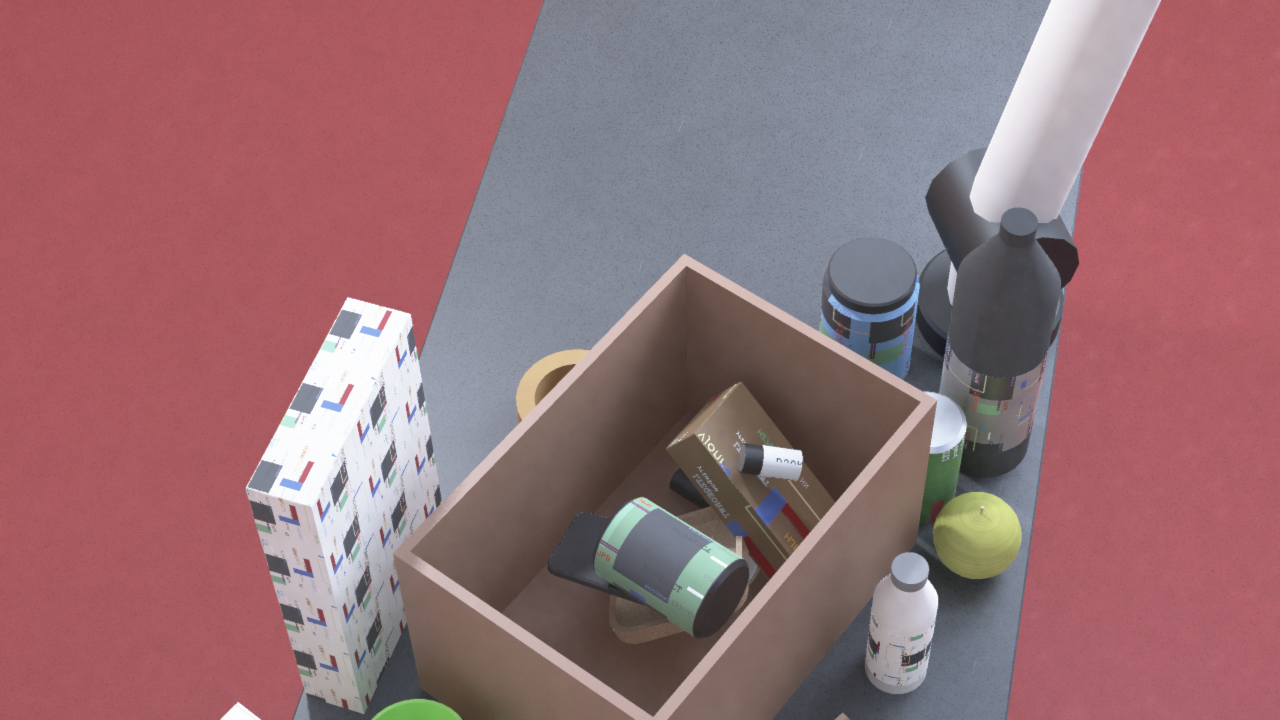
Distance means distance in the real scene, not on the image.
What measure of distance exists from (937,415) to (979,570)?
14.0 cm

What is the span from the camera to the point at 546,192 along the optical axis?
226.2 centimetres

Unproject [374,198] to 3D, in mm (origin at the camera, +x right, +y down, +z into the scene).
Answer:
(-412, -251, 3456)

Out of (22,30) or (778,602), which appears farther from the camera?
(22,30)

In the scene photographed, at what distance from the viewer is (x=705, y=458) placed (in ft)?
6.193

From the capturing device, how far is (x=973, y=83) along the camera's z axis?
2341mm

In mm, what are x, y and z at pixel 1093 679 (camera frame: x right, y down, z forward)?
(596, 420, 2929)

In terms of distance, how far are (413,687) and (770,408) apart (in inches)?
15.70

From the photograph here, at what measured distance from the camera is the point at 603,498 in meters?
2.028

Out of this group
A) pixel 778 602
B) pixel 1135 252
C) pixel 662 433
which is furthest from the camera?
pixel 1135 252

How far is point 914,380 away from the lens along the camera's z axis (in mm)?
2112

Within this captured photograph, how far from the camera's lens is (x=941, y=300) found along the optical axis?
6.969ft

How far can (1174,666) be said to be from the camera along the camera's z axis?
293.8cm

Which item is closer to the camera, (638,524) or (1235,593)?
(638,524)

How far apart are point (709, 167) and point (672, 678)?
59.2 centimetres

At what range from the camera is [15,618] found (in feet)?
9.903

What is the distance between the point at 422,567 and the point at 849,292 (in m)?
0.493
